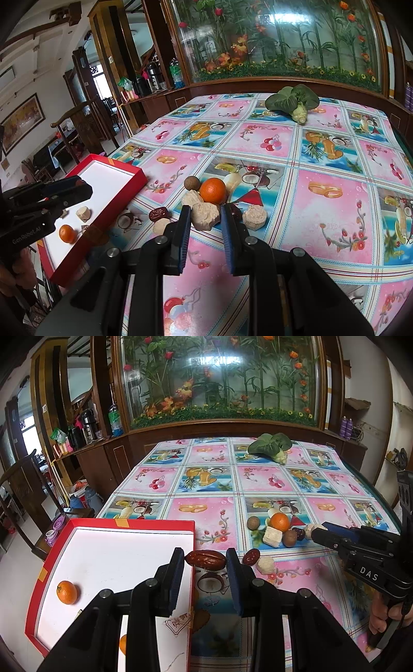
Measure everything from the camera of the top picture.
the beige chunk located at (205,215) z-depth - 11 cm
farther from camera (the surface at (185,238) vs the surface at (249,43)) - the surface at (249,43)
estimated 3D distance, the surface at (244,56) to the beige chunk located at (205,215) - 134 cm
